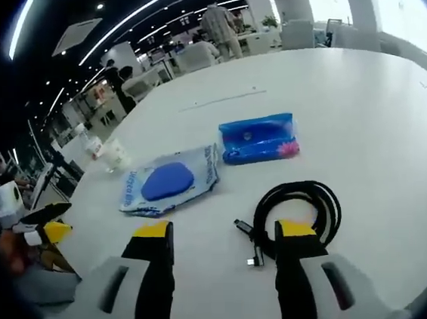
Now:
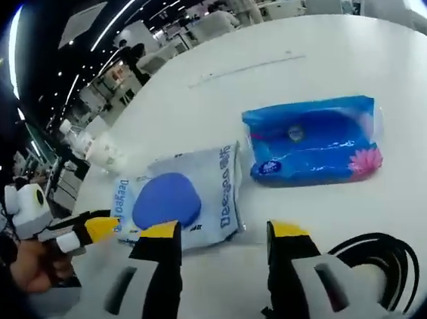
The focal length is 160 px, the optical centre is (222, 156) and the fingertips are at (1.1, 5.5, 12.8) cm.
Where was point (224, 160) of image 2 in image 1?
[207, 153]
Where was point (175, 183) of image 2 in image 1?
[175, 168]
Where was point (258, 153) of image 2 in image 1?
[227, 146]
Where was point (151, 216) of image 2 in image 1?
[156, 191]
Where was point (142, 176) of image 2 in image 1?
[148, 167]
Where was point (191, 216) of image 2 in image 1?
[187, 184]
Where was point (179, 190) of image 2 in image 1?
[178, 172]
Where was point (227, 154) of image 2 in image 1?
[209, 150]
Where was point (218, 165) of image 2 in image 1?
[204, 156]
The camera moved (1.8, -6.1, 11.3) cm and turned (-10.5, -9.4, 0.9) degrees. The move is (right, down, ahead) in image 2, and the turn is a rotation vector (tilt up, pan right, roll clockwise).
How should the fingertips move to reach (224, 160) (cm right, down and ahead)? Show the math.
Same point in image 1: (207, 153)
Lens distortion: small
With the camera's turn undone = (207, 153) rotated by (10.5, 9.4, -0.9) degrees = (233, 123)
Shift in y = 123 - 160 = -37 px
Pixels from centre = 123 - 156 = -33 px
Depth = (focal length * move down - pixels from centre * move ahead) / shift = (160 * (-6.1) - (-33) * 11.3) / (-37) = (-976 - (-372.9)) / (-37) = -603.1 / (-37) = 16.3 cm
Right of the camera = (x - centre x) * depth / focal length = (224 - 222) * 16.3 / 160 = 0.2 cm
Down from the camera = (y - centre y) * depth / focal length = (160 - 156) * 16.3 / 160 = 0.4 cm
From the fingertips = (right, down, depth) - fingertips = (0.2, 0.4, 16.3) - (1.1, 5.5, 12.8) = (-0.9, -5.1, 3.5) cm
Between the fingers? no
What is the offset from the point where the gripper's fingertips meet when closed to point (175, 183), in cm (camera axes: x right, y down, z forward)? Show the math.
Same point in image 1: (175, 168)
Lens distortion: small
With the camera's turn undone = (175, 168) rotated by (10.5, 9.4, -0.9) degrees = (202, 139)
Shift in y = 139 - 183 = -44 px
Pixels from centre = 139 - 156 = -17 px
Depth = (focal length * move down - pixels from centre * move ahead) / shift = (160 * (-6.1) - (-17) * 11.3) / (-44) = (-976 - (-192.1)) / (-44) = -783.9 / (-44) = 17.8 cm
Right of the camera ≈ -5.5 cm
Down from the camera ≈ 3.2 cm
From the fingertips = (right, down, depth) - fingertips = (-5.5, 3.2, 17.8) - (1.1, 5.5, 12.8) = (-6.6, -2.3, 5.0) cm
Between the fingers? no
